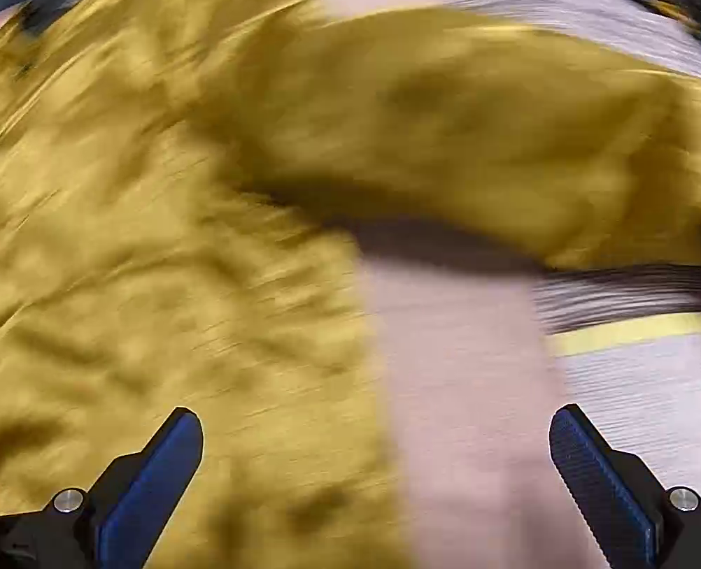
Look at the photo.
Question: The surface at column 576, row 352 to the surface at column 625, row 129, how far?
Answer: 11 centimeters

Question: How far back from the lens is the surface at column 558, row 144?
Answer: 18 centimeters

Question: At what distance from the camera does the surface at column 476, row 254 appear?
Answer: 22 centimeters

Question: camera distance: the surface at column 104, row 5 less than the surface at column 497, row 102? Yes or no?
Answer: No

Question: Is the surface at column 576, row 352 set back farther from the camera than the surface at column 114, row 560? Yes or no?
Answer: Yes

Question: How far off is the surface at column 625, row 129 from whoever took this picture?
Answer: 17 centimeters

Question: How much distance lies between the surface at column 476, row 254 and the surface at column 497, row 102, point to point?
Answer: 8 centimeters

